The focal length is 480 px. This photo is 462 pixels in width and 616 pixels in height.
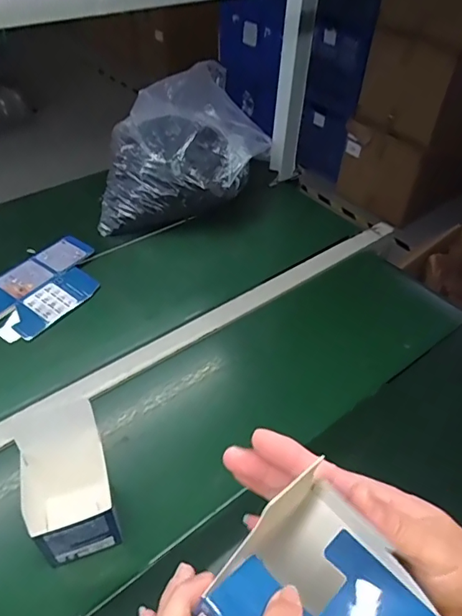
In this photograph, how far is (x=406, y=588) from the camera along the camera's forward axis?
9.15 inches

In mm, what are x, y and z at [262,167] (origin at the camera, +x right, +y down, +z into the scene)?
(73, -327, 1110)

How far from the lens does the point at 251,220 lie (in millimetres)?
1180

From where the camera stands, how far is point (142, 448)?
0.672 m

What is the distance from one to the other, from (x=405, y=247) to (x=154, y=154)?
1423 millimetres

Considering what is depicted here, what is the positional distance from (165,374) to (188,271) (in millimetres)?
287

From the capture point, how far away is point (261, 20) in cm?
198.5

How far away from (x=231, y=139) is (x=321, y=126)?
4.716ft

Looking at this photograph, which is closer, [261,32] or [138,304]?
[138,304]

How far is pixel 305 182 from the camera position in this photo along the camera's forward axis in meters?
2.217

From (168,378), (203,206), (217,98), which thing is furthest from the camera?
(217,98)

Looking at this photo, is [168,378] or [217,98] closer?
[168,378]

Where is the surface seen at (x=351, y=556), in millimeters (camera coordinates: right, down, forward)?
(60, 124, 239)

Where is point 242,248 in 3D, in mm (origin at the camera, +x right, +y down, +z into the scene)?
(25, -131, 1053)

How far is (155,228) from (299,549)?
2.482ft

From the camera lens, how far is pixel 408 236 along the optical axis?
8.633 feet

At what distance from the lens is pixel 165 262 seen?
94.7cm

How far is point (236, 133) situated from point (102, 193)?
1.001ft

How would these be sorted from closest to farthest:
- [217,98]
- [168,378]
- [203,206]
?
[168,378]
[203,206]
[217,98]

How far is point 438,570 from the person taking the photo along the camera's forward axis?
9.07 inches

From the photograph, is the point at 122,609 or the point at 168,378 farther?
the point at 168,378

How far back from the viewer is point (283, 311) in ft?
2.601

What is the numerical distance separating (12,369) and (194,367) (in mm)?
290
